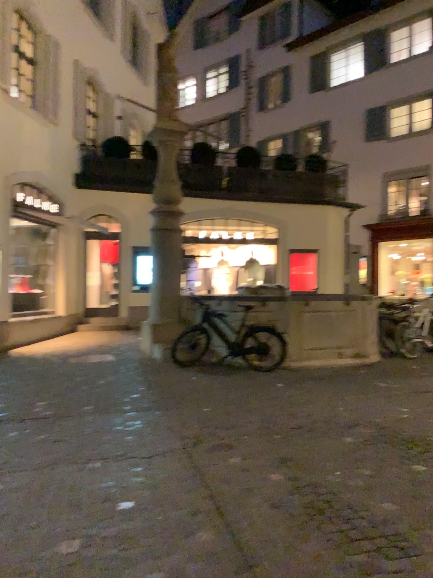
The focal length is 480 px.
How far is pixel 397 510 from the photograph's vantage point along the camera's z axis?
277 cm

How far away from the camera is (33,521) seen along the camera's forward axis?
8.59 ft

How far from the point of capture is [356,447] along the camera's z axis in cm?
384

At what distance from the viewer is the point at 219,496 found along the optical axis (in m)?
2.92

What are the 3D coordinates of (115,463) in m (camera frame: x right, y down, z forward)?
(-0.73, 1.31, 3.48)

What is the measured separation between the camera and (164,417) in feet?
15.4

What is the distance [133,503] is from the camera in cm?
282

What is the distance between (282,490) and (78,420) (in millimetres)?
2336

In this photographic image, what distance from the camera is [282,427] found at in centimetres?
443

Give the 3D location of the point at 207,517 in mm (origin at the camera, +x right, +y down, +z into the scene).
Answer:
(-45, 1298, 2662)

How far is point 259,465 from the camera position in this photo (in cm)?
345

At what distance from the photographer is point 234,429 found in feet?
14.3

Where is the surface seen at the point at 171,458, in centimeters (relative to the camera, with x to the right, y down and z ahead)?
(-33, 131, 358)

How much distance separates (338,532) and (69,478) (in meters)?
1.75
